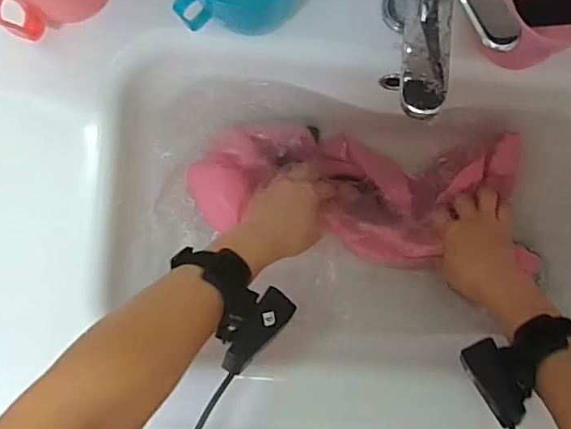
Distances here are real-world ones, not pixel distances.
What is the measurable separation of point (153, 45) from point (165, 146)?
9.5 cm

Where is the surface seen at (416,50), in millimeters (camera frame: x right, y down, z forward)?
(99, -121, 393)

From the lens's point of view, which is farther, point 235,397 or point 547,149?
point 547,149

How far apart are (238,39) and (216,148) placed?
11.1 cm

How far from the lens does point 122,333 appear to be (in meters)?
0.343

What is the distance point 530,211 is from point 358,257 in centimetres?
21.3

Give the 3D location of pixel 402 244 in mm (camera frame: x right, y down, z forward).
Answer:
(124, 31, 551)

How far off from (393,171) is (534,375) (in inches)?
10.17

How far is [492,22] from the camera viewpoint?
337mm

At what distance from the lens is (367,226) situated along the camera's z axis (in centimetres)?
56.1

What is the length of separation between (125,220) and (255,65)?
20.0 centimetres

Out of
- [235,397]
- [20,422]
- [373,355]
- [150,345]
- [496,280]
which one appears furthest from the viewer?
[373,355]

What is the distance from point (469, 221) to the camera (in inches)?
20.54

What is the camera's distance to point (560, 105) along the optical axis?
562mm

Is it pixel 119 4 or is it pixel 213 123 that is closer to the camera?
pixel 119 4

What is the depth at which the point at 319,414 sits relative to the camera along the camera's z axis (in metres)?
0.552

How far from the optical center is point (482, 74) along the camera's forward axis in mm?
624

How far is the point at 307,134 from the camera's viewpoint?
1.944 feet

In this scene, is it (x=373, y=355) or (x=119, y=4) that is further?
(x=373, y=355)

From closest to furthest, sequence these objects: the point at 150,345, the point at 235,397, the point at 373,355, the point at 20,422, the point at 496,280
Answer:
1. the point at 20,422
2. the point at 150,345
3. the point at 496,280
4. the point at 235,397
5. the point at 373,355

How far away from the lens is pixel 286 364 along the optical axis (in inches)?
21.87

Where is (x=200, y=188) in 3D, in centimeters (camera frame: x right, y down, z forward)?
(-8.0, -2.6, 55.7)

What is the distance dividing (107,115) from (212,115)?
0.100 m
